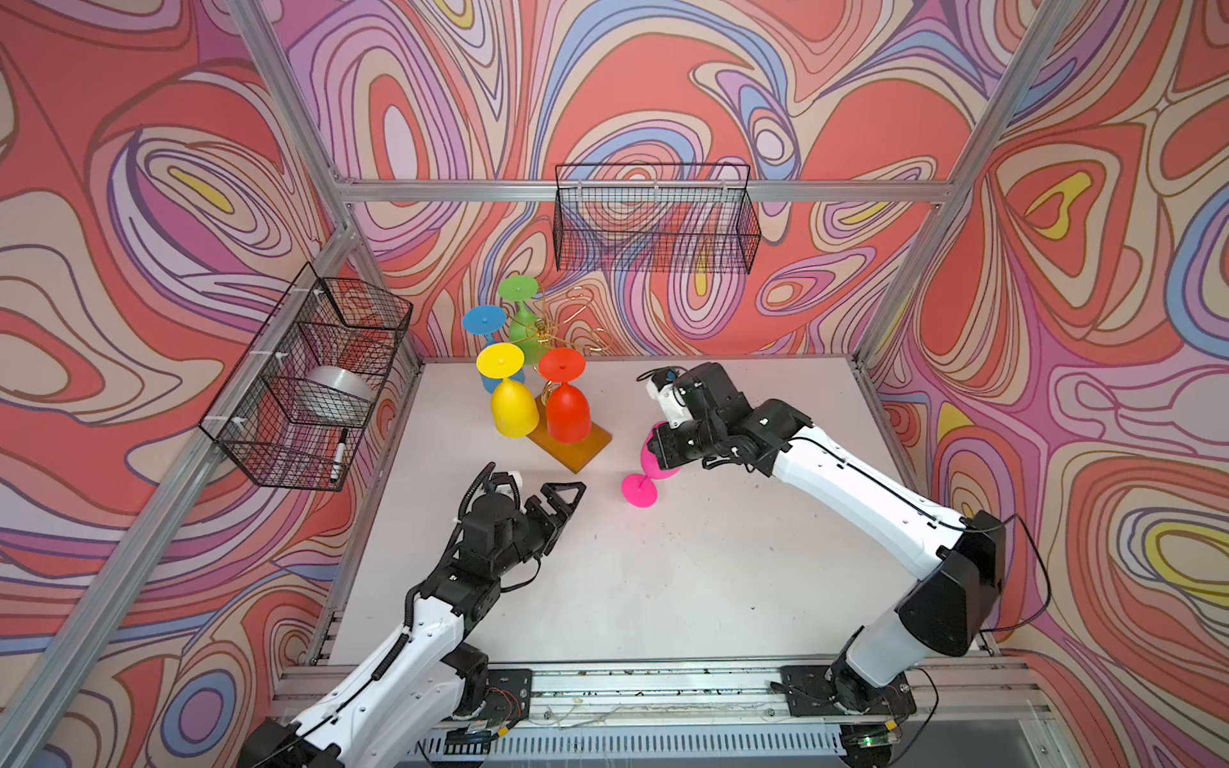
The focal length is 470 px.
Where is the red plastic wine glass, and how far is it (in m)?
(570, 418), 0.840 m
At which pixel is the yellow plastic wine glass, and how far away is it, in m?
(516, 414), 0.840 m
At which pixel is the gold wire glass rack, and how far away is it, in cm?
(554, 315), 118.3 cm
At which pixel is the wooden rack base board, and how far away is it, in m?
(577, 456), 1.026 m
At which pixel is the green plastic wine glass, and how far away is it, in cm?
(524, 329), 84.1 cm
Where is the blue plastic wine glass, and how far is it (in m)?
(487, 320), 0.824 m
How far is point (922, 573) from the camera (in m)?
0.452
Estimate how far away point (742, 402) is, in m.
0.605
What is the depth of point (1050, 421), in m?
0.722
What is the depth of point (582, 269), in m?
1.095
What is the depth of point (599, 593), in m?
0.855
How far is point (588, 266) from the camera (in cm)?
108.7
